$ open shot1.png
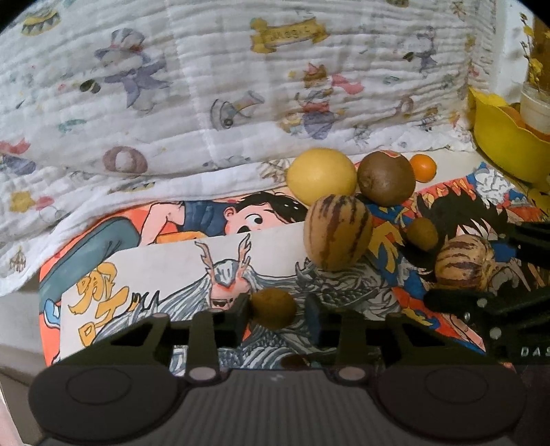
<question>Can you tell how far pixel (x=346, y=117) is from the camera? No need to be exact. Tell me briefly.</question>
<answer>Close to 24 cm.</answer>
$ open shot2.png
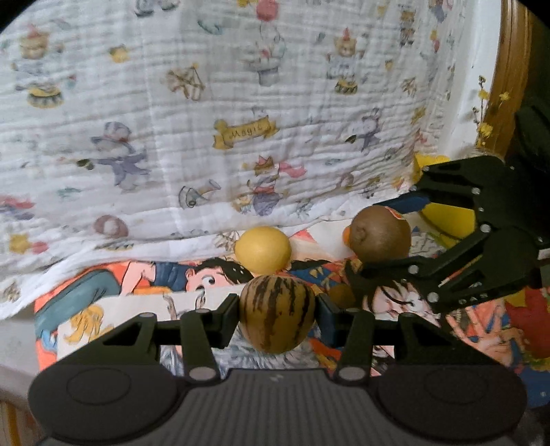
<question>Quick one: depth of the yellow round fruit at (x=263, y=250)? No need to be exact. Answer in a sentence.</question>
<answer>The depth is 27 cm.</answer>
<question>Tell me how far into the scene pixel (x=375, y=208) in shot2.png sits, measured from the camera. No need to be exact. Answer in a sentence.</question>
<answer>Pixel (x=375, y=208) in shot2.png sits about 20 cm away.</answer>
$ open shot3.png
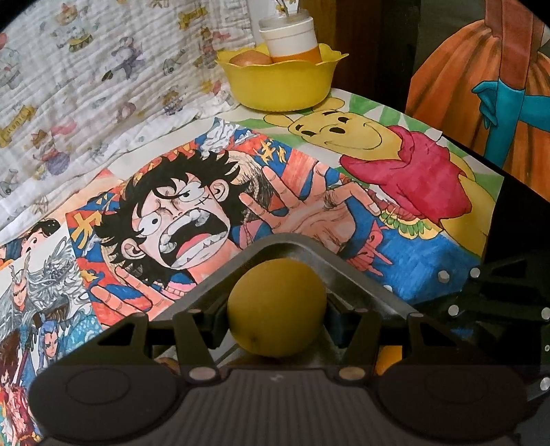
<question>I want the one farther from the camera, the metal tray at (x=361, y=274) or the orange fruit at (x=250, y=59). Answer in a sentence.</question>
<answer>The orange fruit is farther.</answer>
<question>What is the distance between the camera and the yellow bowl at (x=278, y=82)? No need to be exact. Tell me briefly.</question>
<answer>Maybe 32 cm.</answer>
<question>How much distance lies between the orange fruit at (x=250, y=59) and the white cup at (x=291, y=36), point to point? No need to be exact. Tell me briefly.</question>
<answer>Around 7 cm.</answer>
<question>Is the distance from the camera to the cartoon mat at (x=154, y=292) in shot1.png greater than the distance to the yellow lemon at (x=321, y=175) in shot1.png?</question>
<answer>No</answer>
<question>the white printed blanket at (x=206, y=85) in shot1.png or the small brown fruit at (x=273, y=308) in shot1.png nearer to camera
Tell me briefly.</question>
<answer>the small brown fruit</answer>
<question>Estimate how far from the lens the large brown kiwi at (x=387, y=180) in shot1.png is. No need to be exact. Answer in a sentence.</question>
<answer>Its depth is about 21 cm.</answer>
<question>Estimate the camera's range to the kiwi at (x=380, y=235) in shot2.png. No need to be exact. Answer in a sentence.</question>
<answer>I'd say 18 cm.</answer>
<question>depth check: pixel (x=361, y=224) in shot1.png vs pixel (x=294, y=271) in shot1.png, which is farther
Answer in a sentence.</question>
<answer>It would be pixel (x=294, y=271) in shot1.png.</answer>
